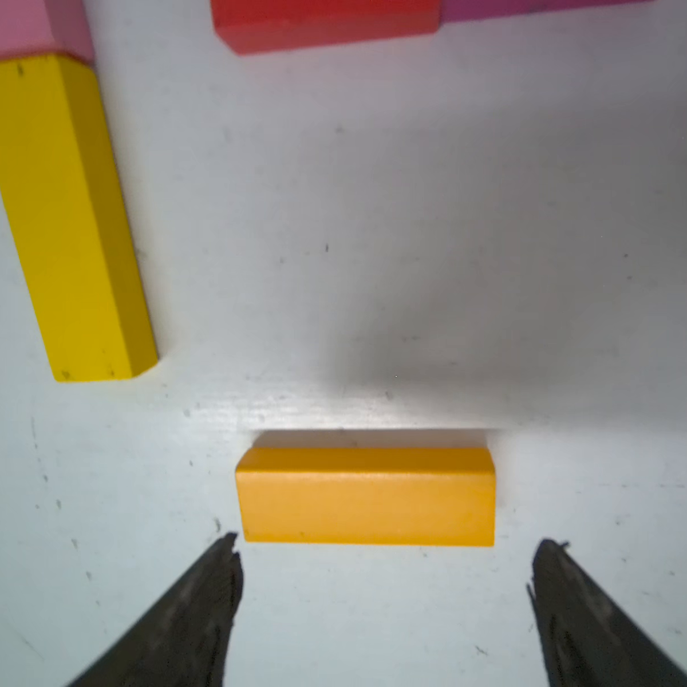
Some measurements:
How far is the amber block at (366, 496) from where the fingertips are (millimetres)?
35
